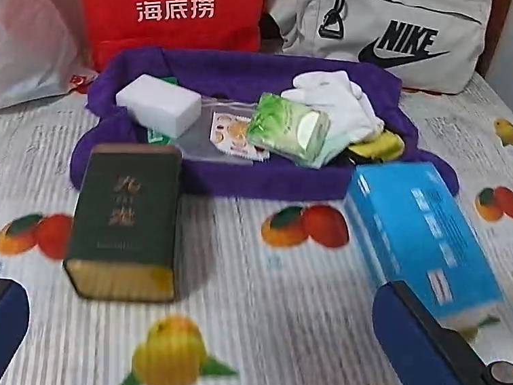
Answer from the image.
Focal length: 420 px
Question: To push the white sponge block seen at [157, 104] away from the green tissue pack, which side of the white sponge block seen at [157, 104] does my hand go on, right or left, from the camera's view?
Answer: right

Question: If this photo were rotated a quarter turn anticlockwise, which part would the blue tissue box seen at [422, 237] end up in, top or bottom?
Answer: top

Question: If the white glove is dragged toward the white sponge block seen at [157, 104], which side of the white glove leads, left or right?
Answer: left

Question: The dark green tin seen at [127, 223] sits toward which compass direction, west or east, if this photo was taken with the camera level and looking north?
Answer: west

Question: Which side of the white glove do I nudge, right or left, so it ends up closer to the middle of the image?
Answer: right

